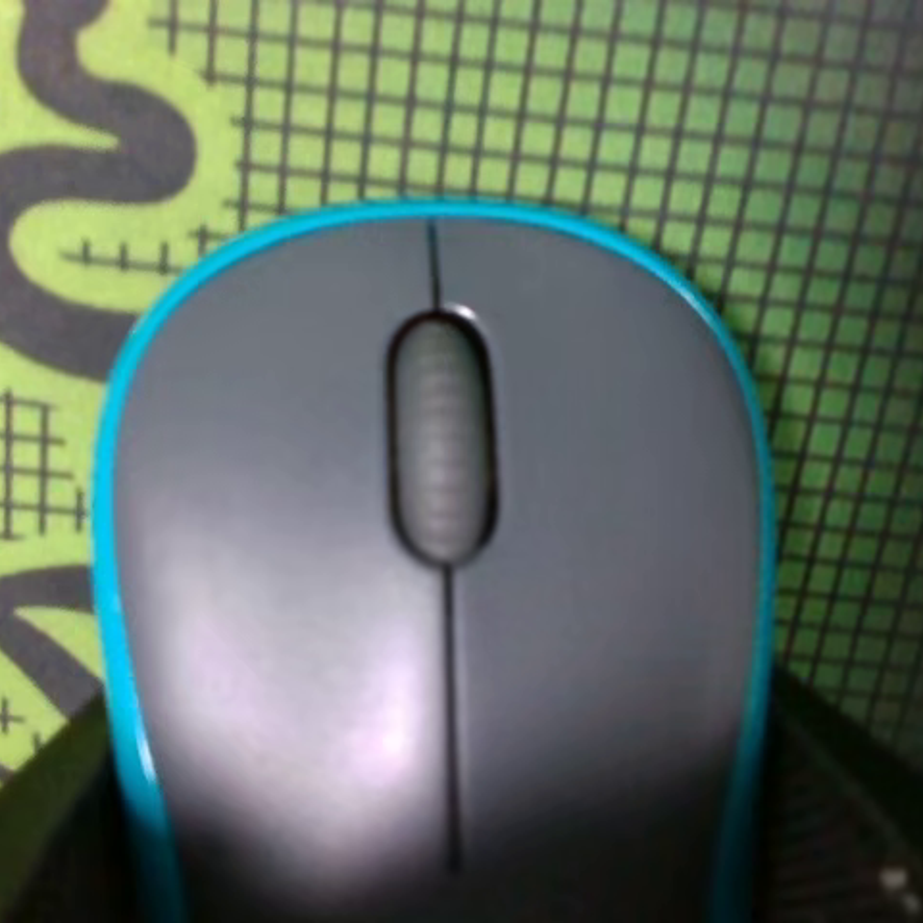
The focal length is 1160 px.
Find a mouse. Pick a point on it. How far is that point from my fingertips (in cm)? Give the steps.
Where the fingertips would meet: at (424, 752), depth ≈ 12.4 cm
Mouse: at (435, 537), depth ≈ 9.4 cm
Forward = object depth - fingertip depth = 9.4 - 12.4 = -3.0 cm
Right of the fingertips ≈ 0.0 cm
Down from the fingertips ≈ -2.5 cm
Distance = sqrt(forward^2 + right^2 + down^2) = sqrt((-3.0)^2 + 0.0^2 + (-2.5)^2) = 3.9 cm
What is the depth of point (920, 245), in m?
0.121
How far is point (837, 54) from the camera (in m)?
0.116
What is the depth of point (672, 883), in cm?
9.4
